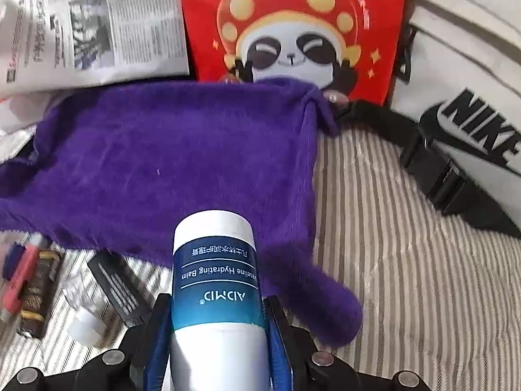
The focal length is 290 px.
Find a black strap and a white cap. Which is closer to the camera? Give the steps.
Black strap: pixel (447, 187), depth: about 18.8 cm
White cap: pixel (205, 223), depth: about 11.4 cm
Depths: 11.4 < 18.8
Answer: white cap
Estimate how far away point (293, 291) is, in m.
0.161
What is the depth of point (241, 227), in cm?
11.8
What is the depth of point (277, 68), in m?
0.271
